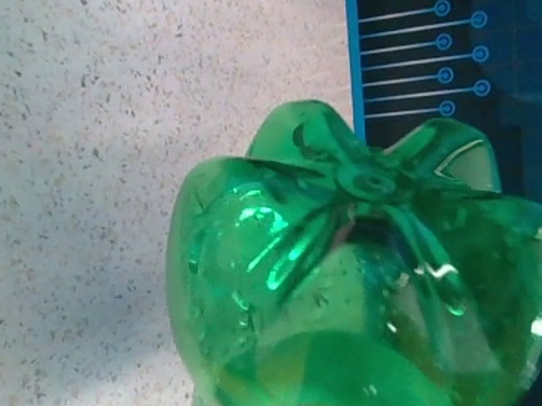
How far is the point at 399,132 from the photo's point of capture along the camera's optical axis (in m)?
0.666

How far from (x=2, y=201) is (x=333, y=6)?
43.3 centimetres

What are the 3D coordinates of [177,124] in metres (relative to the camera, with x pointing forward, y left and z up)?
(0.330, 0.051, 0.043)

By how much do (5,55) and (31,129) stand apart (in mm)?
29

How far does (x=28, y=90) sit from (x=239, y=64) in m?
0.182

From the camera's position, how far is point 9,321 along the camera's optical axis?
22.4 centimetres

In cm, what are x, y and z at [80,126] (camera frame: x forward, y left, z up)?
(26.4, 8.4, 3.4)

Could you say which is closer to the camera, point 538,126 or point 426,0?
point 538,126

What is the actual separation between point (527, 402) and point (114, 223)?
1.806ft

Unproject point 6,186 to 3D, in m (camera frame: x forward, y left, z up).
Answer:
(0.227, 0.100, 0.006)

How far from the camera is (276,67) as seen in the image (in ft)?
1.482

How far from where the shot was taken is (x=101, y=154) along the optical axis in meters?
0.274

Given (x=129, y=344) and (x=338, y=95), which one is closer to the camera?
(x=129, y=344)

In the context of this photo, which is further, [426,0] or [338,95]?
[426,0]

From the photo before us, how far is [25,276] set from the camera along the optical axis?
0.232 metres

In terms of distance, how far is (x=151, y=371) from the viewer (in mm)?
296

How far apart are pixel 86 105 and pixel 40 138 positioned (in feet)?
0.104

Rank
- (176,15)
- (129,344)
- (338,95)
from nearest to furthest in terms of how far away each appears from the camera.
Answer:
(129,344), (176,15), (338,95)

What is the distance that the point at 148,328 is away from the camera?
0.296m

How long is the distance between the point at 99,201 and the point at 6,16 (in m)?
0.084

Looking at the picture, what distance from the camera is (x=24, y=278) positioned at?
23.2 centimetres

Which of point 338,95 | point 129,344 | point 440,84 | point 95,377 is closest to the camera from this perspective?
point 95,377

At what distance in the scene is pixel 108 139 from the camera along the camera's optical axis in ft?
0.917
